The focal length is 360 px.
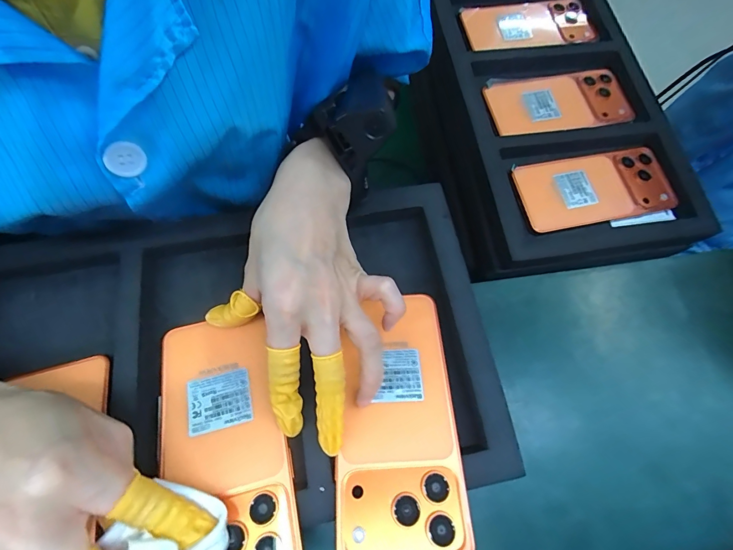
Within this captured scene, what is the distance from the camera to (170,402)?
239 millimetres

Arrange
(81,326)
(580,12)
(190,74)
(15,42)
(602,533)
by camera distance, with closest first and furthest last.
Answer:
(15,42), (190,74), (602,533), (81,326), (580,12)

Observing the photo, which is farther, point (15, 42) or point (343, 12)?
point (343, 12)

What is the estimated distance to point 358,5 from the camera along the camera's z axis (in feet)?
0.680

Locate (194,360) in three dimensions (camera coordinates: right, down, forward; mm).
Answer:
(-119, 59, 253)

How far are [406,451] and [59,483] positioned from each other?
171 mm

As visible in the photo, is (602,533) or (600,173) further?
(600,173)

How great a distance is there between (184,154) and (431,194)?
0.181 metres

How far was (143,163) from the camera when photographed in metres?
0.200

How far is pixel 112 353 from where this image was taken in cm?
25.5

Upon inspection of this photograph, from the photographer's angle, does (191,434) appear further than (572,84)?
No

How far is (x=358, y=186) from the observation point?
25.5 centimetres

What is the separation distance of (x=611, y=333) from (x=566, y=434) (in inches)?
3.70

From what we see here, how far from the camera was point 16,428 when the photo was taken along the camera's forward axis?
170mm

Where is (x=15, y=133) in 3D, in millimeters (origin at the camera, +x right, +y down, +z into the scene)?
(-166, -67, 173)

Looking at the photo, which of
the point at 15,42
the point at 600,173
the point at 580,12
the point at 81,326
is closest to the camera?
the point at 15,42

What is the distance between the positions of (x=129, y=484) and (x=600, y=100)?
52.8 centimetres

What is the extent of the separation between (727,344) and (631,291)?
0.084 metres

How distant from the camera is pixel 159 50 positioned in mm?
166

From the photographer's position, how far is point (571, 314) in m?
0.302

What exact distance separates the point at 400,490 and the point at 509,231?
243mm

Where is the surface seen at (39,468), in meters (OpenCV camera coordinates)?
(-0.139, 0.082, 0.155)

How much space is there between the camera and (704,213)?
0.358 metres
